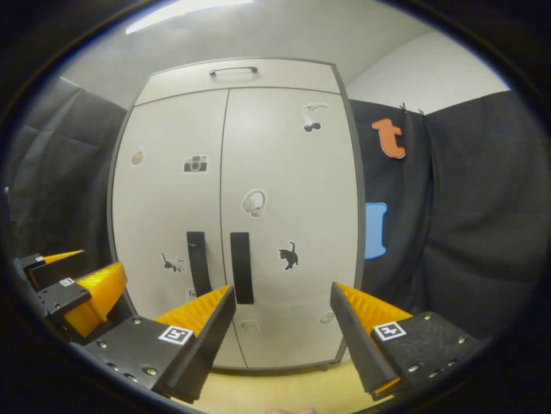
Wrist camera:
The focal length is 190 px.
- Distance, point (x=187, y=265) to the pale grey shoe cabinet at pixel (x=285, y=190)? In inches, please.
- Roughly 9.5 inches.
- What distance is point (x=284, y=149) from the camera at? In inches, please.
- Depth: 13.0 inches.
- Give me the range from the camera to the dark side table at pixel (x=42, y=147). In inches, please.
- I'd need a view that shows the dark side table, and this one doesn't.
